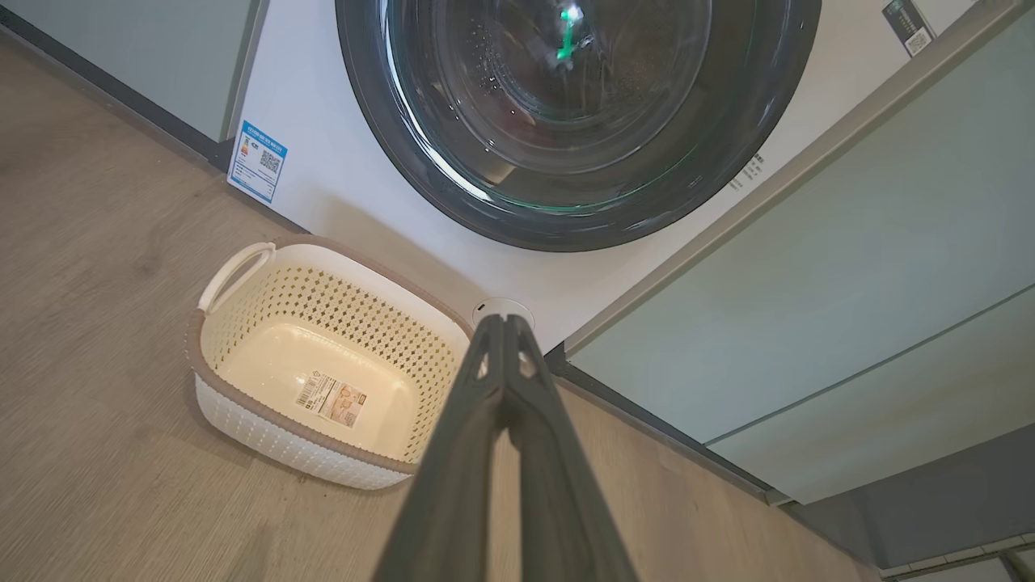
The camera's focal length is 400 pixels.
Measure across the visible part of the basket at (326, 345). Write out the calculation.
Physical span ≈ 25.0 cm
Endpoints: (270, 457), (369, 261)
Span in the image = √((369 - 270)² + (457 - 261)²) = 220 px
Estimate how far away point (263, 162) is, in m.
0.588
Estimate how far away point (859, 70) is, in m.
0.409
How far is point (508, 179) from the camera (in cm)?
52.5
